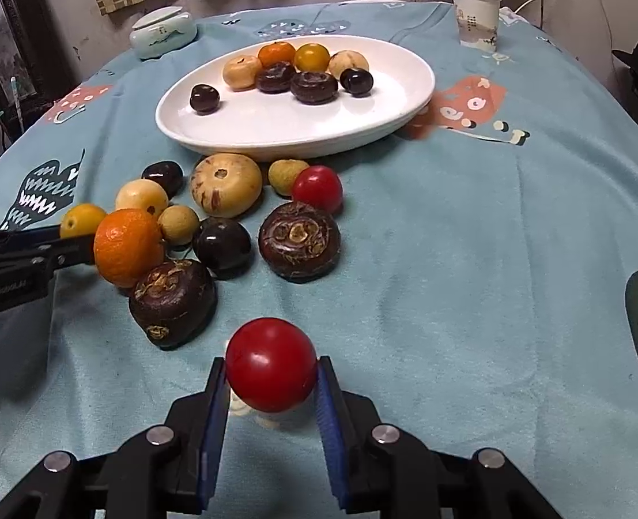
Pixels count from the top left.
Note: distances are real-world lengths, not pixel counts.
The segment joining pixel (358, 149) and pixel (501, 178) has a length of 10.4 cm.
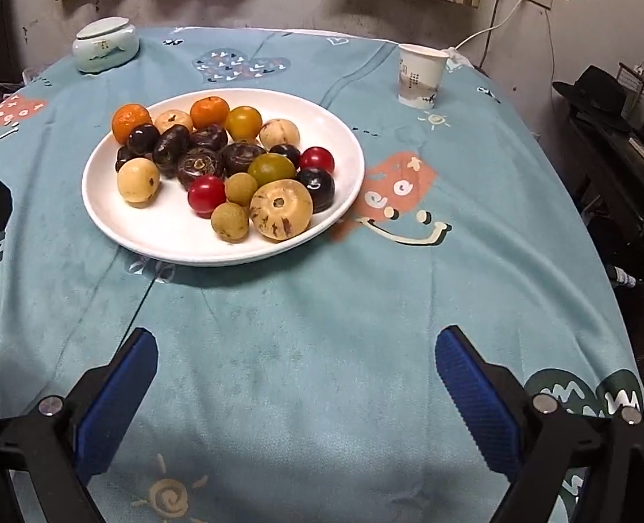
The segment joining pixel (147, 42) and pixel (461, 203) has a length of 65.4 cm.
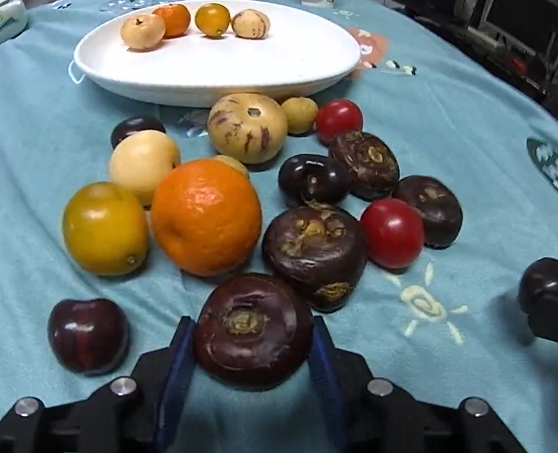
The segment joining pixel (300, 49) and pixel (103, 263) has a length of 28.4 cm.
